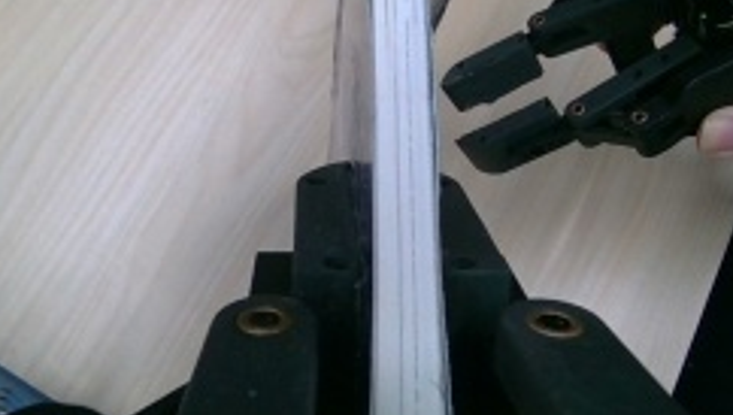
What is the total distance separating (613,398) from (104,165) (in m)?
0.334

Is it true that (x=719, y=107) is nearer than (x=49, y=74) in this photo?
Yes

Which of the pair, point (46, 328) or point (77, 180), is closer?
point (46, 328)

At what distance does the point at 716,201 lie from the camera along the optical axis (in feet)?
1.178

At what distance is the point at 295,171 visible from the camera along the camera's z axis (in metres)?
0.354

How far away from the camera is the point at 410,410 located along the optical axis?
65mm

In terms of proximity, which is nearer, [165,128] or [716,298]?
[165,128]

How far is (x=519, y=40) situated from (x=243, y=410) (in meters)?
0.250

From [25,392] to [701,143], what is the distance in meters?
0.306

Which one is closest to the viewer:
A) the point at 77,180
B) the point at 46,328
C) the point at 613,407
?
the point at 613,407

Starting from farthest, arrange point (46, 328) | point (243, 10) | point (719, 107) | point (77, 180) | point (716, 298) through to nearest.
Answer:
point (716, 298) > point (243, 10) > point (77, 180) > point (46, 328) > point (719, 107)

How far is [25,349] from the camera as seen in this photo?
31.8 cm

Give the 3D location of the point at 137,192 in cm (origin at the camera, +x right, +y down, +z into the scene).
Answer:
(-12.4, -0.8, 34.6)

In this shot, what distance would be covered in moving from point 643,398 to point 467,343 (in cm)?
2.3

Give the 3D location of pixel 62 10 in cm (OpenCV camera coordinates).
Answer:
(-18.3, -11.8, 37.8)

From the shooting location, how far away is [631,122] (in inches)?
9.29

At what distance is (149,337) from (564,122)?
219mm

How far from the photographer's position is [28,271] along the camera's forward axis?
330mm

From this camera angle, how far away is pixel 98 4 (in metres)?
0.380

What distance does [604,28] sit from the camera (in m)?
0.268

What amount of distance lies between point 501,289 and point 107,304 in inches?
11.41

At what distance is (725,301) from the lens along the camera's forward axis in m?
0.425

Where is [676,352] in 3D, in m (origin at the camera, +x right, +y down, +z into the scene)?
(0.151, 0.071, 0.334)
